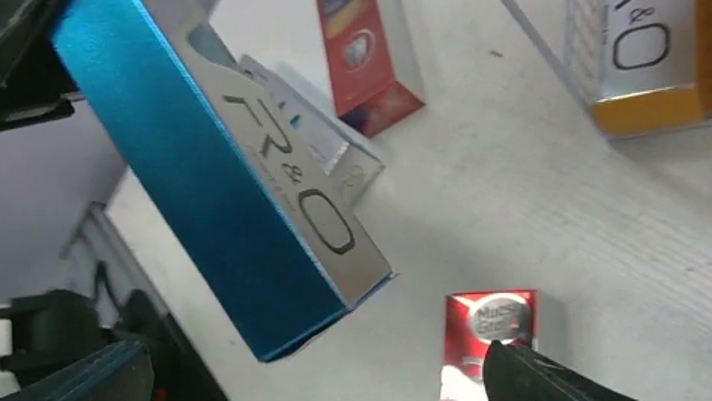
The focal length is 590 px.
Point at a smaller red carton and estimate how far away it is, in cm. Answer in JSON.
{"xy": [374, 74], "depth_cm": 42.8}
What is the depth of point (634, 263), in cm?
32.0
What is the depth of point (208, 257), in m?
0.185
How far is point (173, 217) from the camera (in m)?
0.186
